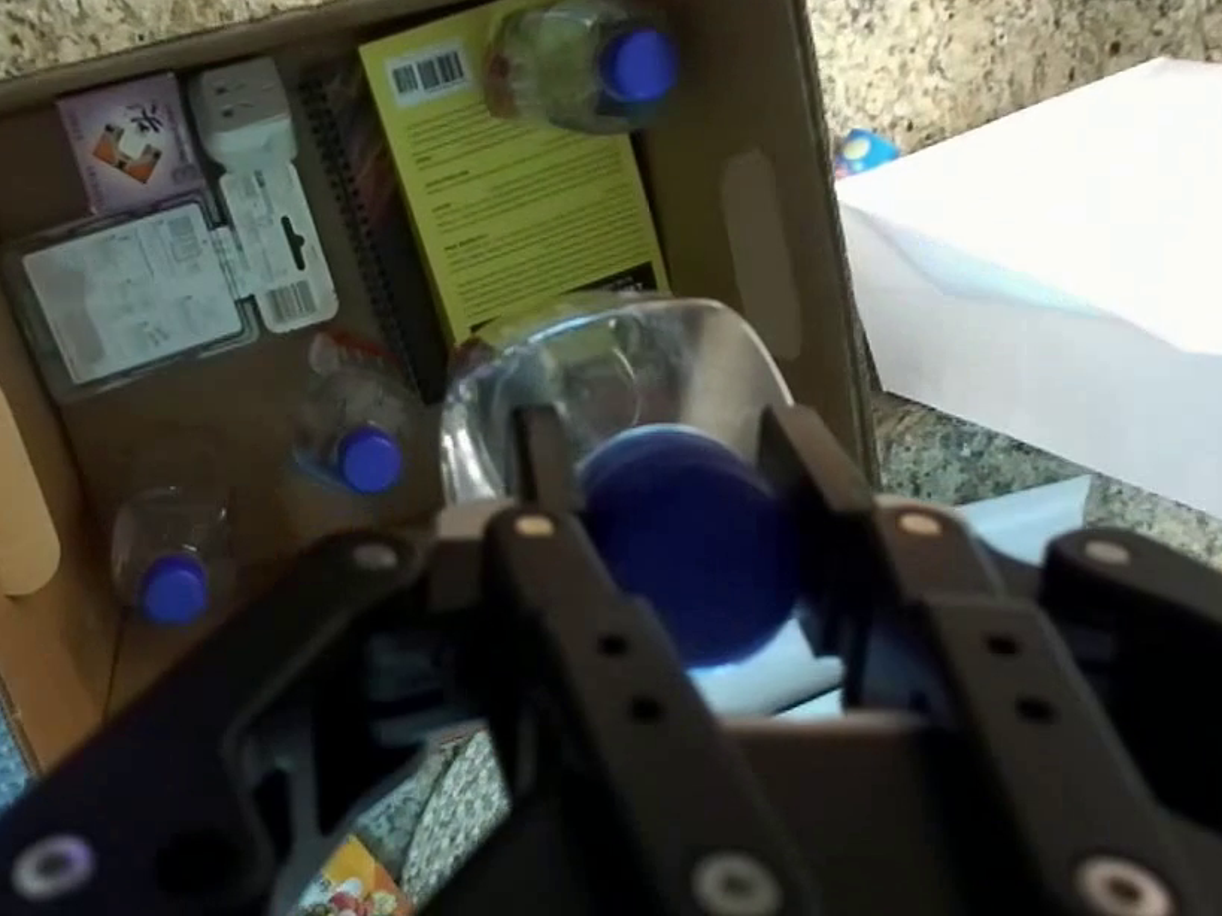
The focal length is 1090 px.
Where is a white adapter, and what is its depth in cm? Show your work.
Location: (236, 93)
Edge pixels: (197, 129), (288, 106)
Span in pixels = √((288 - 197)² + (129 - 106)²) = 94 px
Real span ≈ 5.1 cm
Distance = focal length × real span / span in pixels = 1090 × 5.1 / 94 = 59.1 cm
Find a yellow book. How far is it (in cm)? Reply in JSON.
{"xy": [528, 209], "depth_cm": 65.6}
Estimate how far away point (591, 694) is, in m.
0.092
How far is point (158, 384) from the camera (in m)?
0.663
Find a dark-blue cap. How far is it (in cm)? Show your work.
Location: (694, 540)
Edge pixels: (613, 442), (775, 629)
Span in pixels = √((775 - 613)² + (629 - 442)²) = 247 px
Real span ≈ 3.4 cm
Distance = focal length × real span / span in pixels = 1090 × 3.4 / 247 = 15.0 cm
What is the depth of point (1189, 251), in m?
0.474
